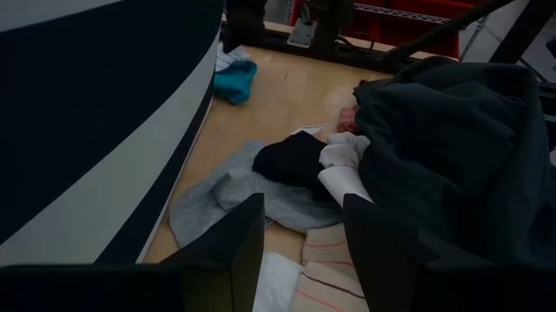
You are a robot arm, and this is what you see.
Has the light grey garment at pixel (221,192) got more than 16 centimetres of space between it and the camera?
Yep.
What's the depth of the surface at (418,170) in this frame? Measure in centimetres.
27.3 centimetres.
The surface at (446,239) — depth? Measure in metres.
0.278 metres.
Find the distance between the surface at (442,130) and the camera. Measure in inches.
10.1 inches.
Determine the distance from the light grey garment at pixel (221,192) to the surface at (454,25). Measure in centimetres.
55.8 centimetres.
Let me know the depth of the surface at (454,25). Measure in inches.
21.4 inches.
